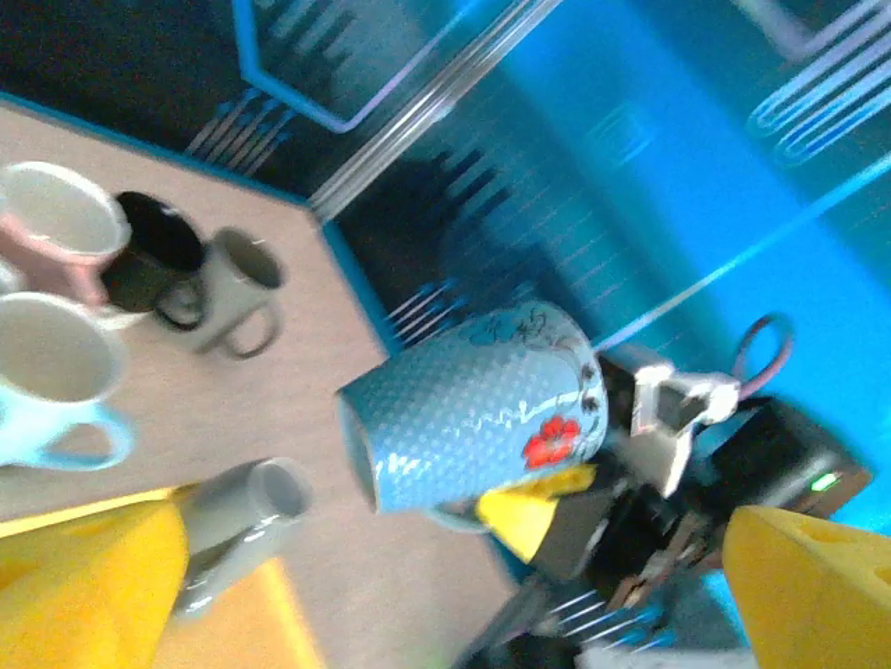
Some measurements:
For a person facing the camera, which one is on their right, the grey-blue ceramic mug at (490, 404) or the teal mug at (60, 361)?
A) the grey-blue ceramic mug B) the teal mug
B)
Judging sizes from this photo as if everything were the same distance away, would you underestimate or overestimate the size of the grey-blue ceramic mug at (490, 404) relative to the teal mug at (60, 361)?
A) overestimate B) underestimate
A)
For a person standing opposite the camera and facing it, which side of the teal mug at (60, 361) is the grey-blue ceramic mug at (490, 404) on from their point of view, left or right?
A) right B) left
B)
Pushing the yellow tray at (255, 626) from its left side in the image, would it travel toward the middle or the edge of the photo?
A) the edge B) the middle
B)
